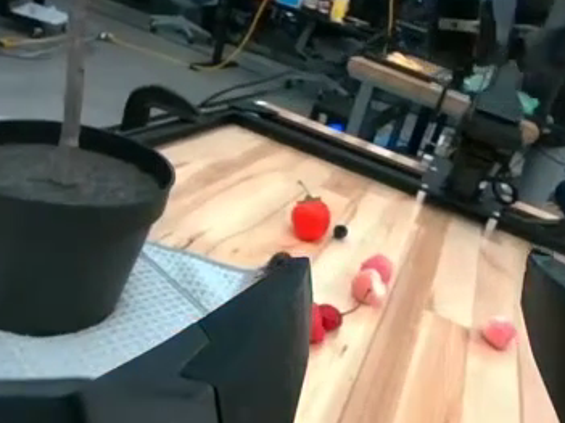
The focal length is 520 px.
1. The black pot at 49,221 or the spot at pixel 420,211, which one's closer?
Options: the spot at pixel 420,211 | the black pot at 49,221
the black pot at 49,221
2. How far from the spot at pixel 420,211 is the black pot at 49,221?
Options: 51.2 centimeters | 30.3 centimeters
51.2 centimeters
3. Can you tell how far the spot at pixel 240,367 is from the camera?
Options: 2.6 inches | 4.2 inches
2.6 inches
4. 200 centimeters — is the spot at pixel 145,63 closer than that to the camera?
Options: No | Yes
No
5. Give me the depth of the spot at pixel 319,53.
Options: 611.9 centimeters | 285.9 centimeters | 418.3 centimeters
418.3 centimeters
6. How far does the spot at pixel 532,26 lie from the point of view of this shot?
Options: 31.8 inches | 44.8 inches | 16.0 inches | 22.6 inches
16.0 inches
